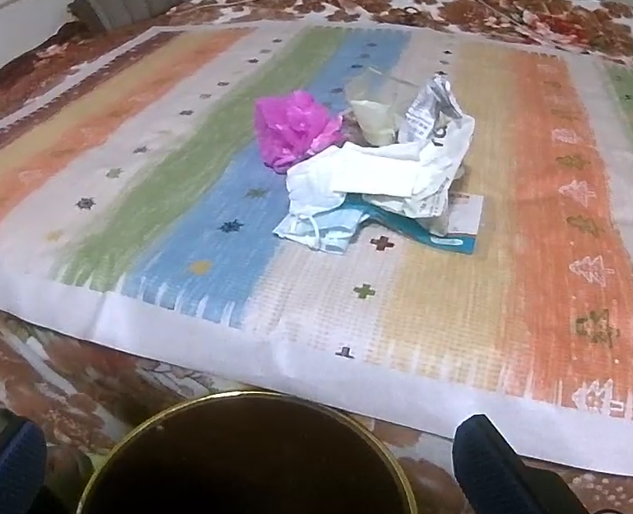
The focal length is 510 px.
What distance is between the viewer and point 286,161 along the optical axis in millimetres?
536

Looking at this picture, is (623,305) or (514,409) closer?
(514,409)

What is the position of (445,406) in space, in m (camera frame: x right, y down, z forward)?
(0.094, 0.105, 0.342)

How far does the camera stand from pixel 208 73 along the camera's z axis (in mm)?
833

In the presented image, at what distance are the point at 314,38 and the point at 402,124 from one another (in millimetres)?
567

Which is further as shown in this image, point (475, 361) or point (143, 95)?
point (143, 95)

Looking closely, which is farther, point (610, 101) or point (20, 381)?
point (610, 101)

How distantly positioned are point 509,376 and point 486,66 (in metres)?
0.645

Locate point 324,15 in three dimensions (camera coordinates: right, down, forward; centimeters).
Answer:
(3.3, -56.6, 109.4)

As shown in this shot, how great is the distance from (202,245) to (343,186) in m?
0.139

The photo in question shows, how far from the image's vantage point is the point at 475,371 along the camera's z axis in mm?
342

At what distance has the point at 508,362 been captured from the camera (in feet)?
1.118

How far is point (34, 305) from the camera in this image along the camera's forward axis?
1.464 ft

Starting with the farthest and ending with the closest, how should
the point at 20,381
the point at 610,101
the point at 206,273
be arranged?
the point at 610,101 → the point at 20,381 → the point at 206,273

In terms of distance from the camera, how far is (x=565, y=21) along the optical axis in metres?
0.992

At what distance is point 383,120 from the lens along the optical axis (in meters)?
0.482

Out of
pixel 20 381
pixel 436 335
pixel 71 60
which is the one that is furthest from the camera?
pixel 71 60

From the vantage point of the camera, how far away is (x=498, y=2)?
3.515ft

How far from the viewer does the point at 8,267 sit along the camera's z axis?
1.536ft

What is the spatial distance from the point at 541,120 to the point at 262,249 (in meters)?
0.451

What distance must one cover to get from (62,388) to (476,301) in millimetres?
484

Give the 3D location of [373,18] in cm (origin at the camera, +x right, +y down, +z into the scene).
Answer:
(14.0, -53.6, 105.0)

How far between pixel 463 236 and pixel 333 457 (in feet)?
0.727
